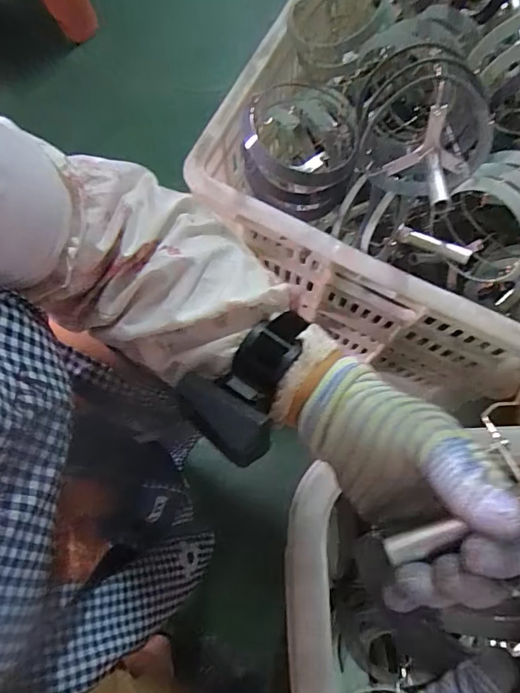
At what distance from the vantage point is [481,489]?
0.742 ft

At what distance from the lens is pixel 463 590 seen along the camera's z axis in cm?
23.2

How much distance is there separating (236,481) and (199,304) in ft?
1.79

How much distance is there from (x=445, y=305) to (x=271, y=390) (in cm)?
23.2

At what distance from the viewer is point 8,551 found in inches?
10.36

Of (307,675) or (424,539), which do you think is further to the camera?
(307,675)

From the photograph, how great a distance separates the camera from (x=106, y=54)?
96.2cm

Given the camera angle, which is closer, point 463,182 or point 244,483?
point 463,182

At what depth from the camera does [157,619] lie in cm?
47.8

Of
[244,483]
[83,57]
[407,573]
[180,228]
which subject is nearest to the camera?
[407,573]

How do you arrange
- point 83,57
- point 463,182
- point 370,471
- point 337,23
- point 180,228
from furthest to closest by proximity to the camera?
1. point 83,57
2. point 337,23
3. point 463,182
4. point 180,228
5. point 370,471

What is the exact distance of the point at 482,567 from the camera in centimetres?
22.0

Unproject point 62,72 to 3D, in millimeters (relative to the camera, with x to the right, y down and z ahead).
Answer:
(-407, -566, 977)

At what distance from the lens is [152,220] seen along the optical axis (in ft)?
1.11

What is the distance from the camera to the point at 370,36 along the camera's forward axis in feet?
1.54

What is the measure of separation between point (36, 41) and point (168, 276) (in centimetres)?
91.7

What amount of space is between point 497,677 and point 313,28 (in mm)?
636

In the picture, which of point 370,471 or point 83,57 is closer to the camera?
point 370,471

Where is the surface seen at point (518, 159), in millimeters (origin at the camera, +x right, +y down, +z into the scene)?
(250, -181, 460)

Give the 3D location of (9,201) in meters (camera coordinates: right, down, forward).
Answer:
(-0.135, -0.078, 0.256)

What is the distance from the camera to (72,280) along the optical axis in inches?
12.27

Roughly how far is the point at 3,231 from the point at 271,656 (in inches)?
27.13

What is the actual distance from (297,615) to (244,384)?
21.6cm
